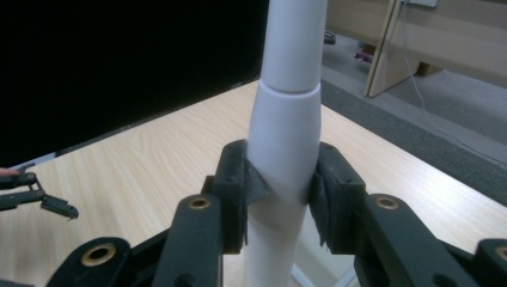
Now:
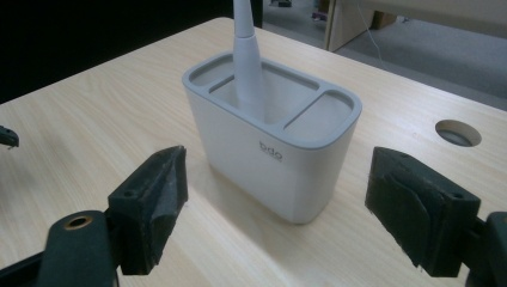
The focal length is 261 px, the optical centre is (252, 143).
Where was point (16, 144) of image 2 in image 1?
[75, 217]
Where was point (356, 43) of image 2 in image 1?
[399, 89]
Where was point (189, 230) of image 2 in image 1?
out of view
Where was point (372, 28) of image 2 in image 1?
[417, 74]
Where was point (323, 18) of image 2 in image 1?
[366, 59]
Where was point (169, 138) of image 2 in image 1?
hidden
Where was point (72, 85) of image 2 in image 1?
[126, 141]
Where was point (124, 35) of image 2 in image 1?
[177, 83]
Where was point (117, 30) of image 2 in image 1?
[171, 79]
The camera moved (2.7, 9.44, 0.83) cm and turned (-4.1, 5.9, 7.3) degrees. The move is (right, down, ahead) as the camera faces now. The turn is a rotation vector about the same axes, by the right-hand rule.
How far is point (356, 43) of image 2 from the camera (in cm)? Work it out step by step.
Match in image 1: (399, 89)
Lens distortion: small
Corrected for the turn = (399, 89) rotated by (4.1, -5.9, -7.3) degrees = (359, 56)
Disparity in y = 56 - 43 = 13 px
Pixels from centre = 56 - 143 = -87 px
Depth = (focal length * move down - pixels from centre * move ahead) / disparity = (261 * 9.44 - (-87) * 0.83) / 13 = (2463.84 - (-72.21)) / 13 = 2536.05 / 13 = 195.1 cm
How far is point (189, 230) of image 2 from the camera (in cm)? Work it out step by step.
Match in image 1: out of view, so can't triangulate
Depth: about 25.0 cm
